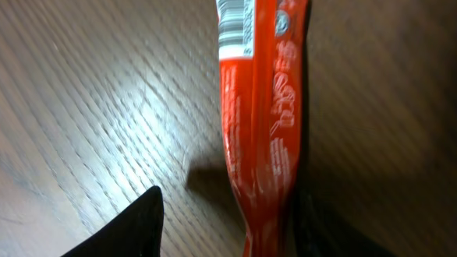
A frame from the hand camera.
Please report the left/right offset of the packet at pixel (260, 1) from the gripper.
Right 12 millimeters.
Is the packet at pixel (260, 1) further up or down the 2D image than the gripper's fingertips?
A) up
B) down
A) up
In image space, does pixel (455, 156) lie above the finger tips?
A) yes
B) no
A) yes
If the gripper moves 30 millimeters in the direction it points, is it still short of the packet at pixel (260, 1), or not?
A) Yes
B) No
B) No
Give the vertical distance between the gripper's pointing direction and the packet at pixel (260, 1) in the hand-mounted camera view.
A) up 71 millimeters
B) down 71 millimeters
A) up 71 millimeters
